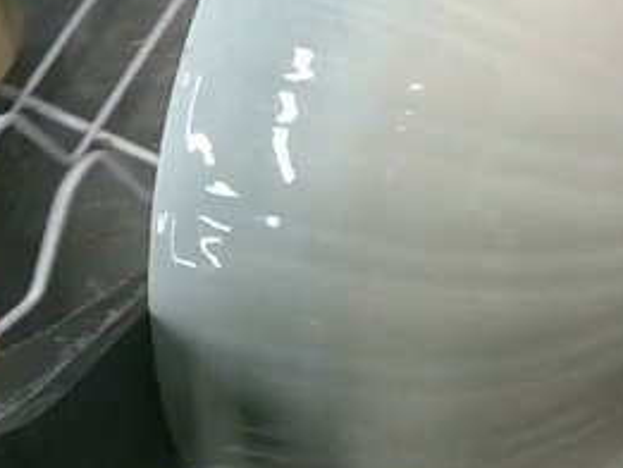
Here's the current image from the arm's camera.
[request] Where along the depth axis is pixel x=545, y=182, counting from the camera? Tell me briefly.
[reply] Close to 0.107 meters.
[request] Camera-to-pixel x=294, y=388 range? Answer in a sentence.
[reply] It's roughly 0.113 meters from the lens.
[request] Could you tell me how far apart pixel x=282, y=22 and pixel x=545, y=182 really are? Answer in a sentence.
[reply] They're about 0.032 meters apart.
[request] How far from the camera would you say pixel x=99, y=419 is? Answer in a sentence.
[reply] That's 0.109 meters.
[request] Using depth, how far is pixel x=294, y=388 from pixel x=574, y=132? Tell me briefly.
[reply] Approximately 0.040 meters.
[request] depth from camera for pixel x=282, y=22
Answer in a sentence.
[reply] Its depth is about 0.109 meters.
